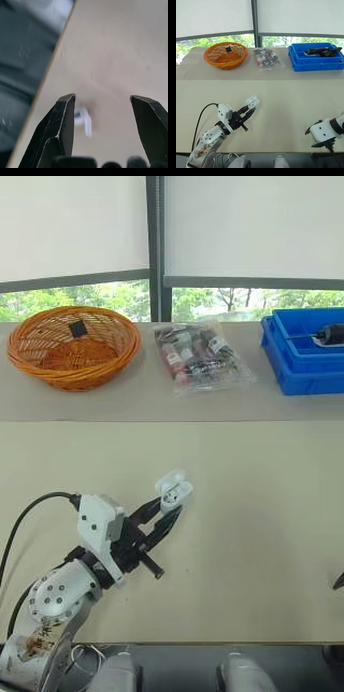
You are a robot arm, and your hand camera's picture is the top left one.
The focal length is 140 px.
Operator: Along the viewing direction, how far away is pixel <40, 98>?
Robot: 12.7 centimeters
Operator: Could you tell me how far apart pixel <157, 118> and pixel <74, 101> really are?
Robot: 6.5 centimeters
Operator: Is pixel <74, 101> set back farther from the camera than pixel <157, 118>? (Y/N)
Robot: Y
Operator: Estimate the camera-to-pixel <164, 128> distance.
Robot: 5.9 centimeters
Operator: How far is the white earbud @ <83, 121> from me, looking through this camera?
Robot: 12.2 centimeters
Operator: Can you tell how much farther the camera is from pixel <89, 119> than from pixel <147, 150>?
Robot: 4.8 centimeters
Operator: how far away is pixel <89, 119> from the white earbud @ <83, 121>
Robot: 0.6 centimeters
